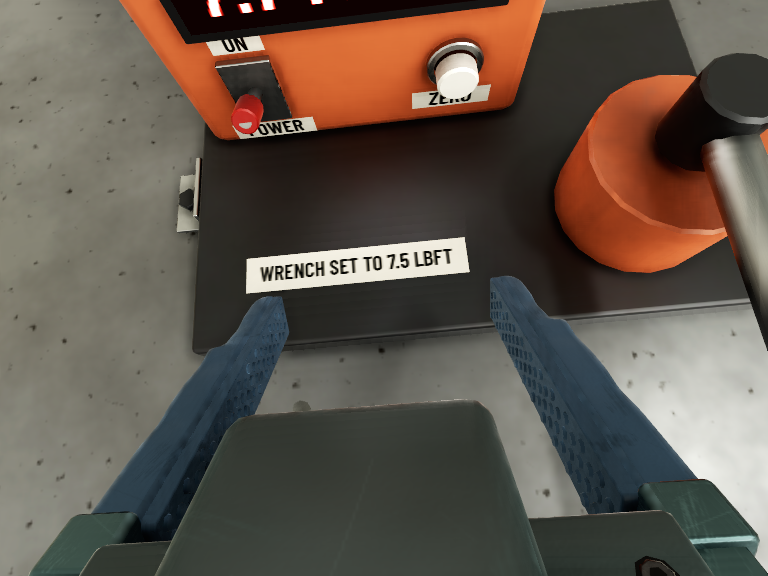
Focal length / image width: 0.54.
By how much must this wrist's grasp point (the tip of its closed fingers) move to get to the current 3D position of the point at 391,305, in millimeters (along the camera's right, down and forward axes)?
(3, 2, 53)

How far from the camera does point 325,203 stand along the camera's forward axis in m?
0.241

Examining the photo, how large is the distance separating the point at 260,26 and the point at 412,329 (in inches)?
6.00

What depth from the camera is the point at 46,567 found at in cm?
6.6

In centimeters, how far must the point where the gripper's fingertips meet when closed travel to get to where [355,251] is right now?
7.0

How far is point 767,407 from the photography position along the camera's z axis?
0.699 ft

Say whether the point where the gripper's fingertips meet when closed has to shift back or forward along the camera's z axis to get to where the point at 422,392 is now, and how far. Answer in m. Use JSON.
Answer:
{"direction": "forward", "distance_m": 0.058}

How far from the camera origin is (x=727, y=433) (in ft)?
0.692

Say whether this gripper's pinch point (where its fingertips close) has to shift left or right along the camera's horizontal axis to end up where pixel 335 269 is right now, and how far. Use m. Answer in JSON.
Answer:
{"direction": "left", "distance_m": 0.027}

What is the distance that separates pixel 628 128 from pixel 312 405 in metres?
0.202

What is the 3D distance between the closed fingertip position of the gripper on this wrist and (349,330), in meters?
0.056

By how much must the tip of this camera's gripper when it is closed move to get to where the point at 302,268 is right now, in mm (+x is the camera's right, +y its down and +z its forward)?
(-45, -18, 62)

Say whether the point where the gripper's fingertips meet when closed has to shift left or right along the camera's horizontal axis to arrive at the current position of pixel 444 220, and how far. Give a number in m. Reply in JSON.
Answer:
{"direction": "right", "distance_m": 0.032}

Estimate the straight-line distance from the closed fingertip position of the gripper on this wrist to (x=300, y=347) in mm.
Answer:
80

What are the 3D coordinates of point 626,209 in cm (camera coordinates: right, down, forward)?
(10.1, -3.3, 17.6)

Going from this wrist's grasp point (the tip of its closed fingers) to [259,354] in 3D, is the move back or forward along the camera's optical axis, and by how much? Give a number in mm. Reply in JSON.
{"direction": "back", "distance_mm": 35}

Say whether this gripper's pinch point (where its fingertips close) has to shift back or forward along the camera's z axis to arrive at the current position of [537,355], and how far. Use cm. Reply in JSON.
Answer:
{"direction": "back", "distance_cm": 5.6}

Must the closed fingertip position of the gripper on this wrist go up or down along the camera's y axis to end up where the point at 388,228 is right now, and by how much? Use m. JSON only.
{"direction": "up", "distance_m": 0.040}

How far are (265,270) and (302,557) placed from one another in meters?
0.209

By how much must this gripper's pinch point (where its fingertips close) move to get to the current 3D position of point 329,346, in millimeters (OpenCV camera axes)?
(-31, 25, 64)
